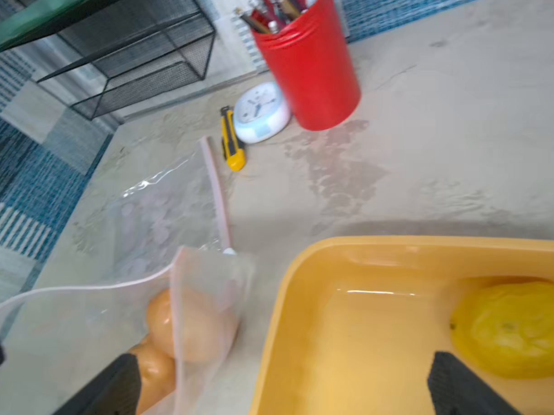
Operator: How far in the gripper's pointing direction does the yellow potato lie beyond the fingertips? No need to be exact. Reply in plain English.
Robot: Along where the gripper points, the separation between its tips and the yellow potato is 8 centimetres.
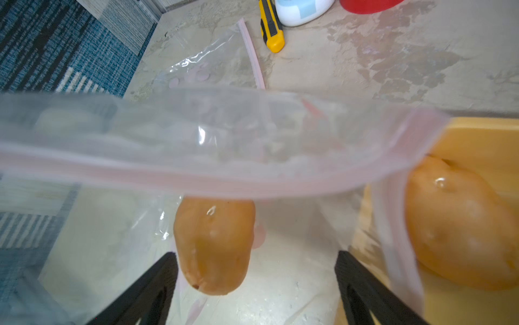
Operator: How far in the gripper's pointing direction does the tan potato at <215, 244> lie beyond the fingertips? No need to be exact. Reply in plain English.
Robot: Along where the gripper points, the separation between its tips and the tan potato at <215, 244> is 2 centimetres.
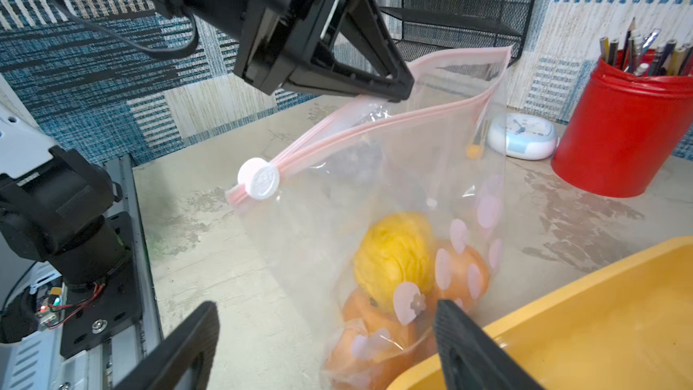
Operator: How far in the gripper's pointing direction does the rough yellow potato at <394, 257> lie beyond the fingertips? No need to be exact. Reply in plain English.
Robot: Along where the gripper points, the separation between its tips and the rough yellow potato at <394, 257> is 9 centimetres.
